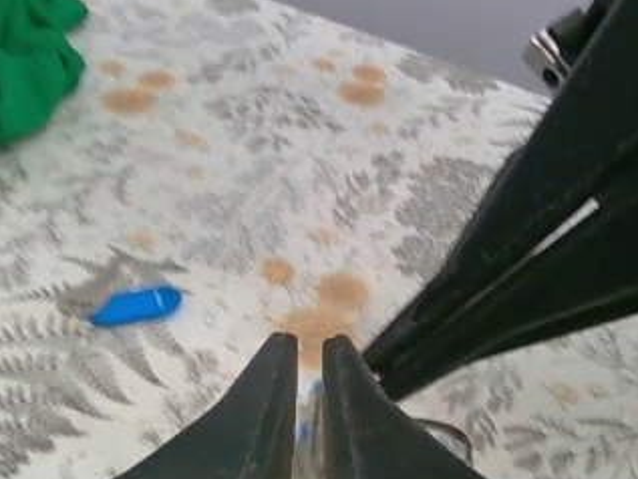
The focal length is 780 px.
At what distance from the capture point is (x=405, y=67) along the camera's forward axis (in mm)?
681

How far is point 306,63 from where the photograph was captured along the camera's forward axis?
659 millimetres

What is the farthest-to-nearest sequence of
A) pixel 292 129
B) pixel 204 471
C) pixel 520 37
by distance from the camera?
pixel 520 37, pixel 292 129, pixel 204 471

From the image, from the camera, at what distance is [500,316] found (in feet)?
0.494

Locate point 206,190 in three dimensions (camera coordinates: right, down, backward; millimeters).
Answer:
(-71, -31, -498)

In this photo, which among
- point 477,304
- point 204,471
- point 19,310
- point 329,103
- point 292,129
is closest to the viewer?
point 204,471

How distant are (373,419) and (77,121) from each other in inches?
19.15

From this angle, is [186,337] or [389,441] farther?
[186,337]

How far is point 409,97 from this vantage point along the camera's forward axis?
63.5 centimetres

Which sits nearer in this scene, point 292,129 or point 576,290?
point 576,290

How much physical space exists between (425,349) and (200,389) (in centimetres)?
22.8

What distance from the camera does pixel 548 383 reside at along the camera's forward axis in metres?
0.402

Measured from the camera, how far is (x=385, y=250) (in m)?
0.472

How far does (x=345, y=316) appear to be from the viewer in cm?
42.2

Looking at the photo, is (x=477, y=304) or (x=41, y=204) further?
(x=41, y=204)

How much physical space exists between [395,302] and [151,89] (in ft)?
0.890

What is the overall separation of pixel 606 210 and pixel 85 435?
27.0 cm

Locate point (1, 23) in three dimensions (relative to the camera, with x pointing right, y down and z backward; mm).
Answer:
(-222, -151, -547)

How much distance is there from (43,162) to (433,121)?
29.0 cm

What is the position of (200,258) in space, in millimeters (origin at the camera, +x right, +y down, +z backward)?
(-67, 11, -445)

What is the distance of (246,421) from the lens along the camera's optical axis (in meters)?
0.099

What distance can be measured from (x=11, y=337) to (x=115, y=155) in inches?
6.69

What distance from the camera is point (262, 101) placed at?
0.598m
